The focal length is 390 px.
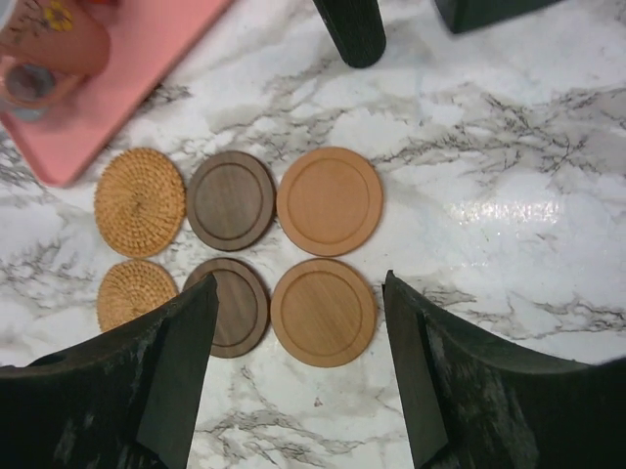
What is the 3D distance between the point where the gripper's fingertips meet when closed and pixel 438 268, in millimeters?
178

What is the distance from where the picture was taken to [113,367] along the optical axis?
0.073m

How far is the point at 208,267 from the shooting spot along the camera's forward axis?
346mm

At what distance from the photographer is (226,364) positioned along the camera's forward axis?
0.347 m

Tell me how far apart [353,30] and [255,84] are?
115 millimetres

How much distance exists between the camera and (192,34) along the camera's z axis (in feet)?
1.177

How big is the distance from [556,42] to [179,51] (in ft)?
1.038

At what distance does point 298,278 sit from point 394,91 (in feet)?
0.563

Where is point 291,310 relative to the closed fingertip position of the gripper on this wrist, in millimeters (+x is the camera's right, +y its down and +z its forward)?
(-14, 42, 174)

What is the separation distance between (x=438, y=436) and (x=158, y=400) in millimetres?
66

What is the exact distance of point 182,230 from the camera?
362mm

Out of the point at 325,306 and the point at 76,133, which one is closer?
the point at 325,306

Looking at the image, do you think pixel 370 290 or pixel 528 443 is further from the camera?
pixel 370 290

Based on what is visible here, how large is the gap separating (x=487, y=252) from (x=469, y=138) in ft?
0.288

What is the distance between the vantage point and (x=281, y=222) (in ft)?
1.071

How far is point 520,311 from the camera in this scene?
0.279 meters

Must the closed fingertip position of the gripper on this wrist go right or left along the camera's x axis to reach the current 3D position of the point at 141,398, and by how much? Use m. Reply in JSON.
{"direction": "left", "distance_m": 0.032}

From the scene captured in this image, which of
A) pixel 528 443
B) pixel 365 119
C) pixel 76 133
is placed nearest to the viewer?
pixel 528 443

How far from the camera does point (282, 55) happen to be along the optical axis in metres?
0.336

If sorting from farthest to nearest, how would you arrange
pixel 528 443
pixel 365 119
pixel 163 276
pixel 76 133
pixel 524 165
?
pixel 76 133
pixel 163 276
pixel 365 119
pixel 524 165
pixel 528 443

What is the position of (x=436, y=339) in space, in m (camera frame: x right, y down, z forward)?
(0.027, 0.023, 0.086)

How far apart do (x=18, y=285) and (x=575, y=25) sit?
0.578 meters

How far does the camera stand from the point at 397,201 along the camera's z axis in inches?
12.04

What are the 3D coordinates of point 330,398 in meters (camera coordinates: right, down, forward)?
(0.012, 0.135, 0.319)

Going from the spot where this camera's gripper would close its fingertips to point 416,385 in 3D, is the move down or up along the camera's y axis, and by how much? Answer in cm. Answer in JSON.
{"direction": "down", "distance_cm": 2.0}

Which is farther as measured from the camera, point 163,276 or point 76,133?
point 76,133

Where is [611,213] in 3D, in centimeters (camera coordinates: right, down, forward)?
(20.6, -1.6, 26.4)
